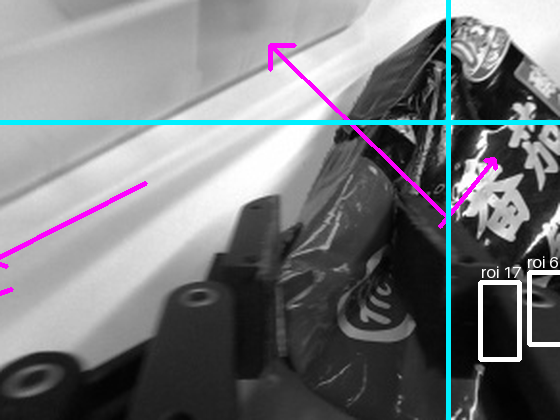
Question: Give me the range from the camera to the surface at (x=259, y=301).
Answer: approximately 7.0 cm

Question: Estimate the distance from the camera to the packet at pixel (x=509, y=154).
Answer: approximately 12.3 cm

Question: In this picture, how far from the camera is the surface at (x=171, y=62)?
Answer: approximately 12.3 cm

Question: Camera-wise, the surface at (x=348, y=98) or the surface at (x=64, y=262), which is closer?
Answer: the surface at (x=64, y=262)

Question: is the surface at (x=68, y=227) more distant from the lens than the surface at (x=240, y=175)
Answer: no

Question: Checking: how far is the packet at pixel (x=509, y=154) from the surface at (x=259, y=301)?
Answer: approximately 9.6 cm

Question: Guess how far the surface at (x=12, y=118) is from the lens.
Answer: approximately 9.5 cm

